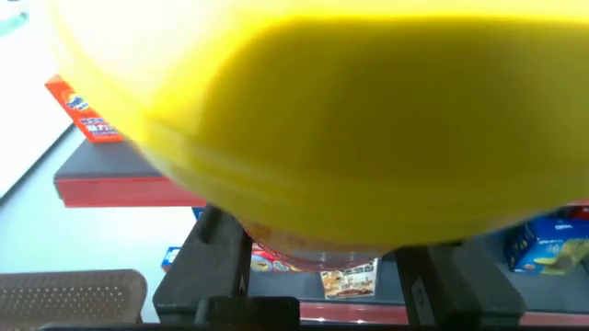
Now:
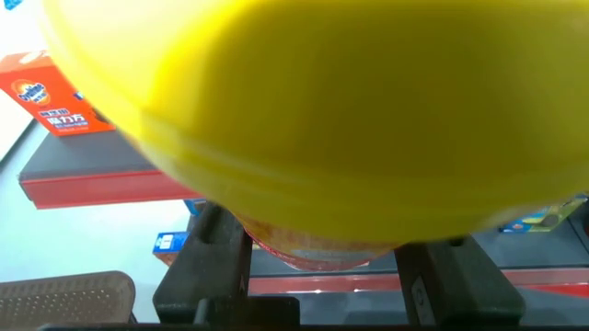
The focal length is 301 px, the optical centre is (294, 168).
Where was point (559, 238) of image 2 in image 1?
[575, 284]
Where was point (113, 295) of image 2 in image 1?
[125, 293]
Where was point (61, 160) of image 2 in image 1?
[93, 163]
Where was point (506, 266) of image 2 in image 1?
hidden
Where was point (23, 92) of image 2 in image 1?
[71, 100]
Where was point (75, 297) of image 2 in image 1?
[90, 292]
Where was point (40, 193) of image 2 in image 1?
[70, 192]
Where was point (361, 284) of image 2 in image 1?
[366, 315]
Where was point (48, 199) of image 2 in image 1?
[76, 199]
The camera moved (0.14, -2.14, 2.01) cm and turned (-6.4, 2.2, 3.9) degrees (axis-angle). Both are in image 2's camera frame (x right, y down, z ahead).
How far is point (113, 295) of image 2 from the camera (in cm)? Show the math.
Match in image 1: (125, 293)
Lens distortion: small
Corrected for the turn = (125, 293) rotated by (6.4, -2.2, -3.9) degrees = (125, 269)
Parallax in y = 269 - 295 = -26 px
Pixels from centre = 269 - 168 = 101 px
Depth = (focal length × move down - pixels from centre × move ahead) / parallax = (301 × (-2.14) - 101 × 2.01) / (-26) = (-644.14 - 203.01) / (-26) = -847.15 / (-26) = 32.6 cm
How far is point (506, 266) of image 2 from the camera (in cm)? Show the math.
Match in image 1: hidden, so can't triangulate
Depth by eye ≈ 58.0 cm
